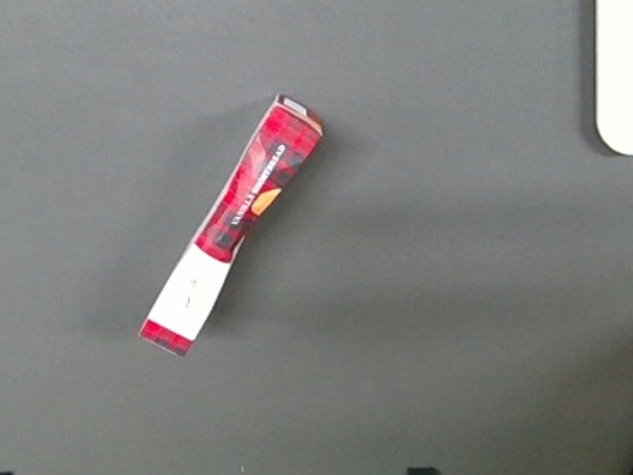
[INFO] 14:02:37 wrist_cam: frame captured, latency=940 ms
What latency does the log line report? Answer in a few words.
940 ms
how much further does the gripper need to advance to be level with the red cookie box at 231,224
14.1 inches
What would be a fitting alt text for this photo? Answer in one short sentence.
A red and white box lies at an angle on a plain grey surface.
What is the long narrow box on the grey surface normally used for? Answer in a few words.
Packaging and holding food
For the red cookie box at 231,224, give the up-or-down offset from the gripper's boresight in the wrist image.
Up by 0.9 inches
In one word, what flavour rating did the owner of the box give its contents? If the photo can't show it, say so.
Unknown
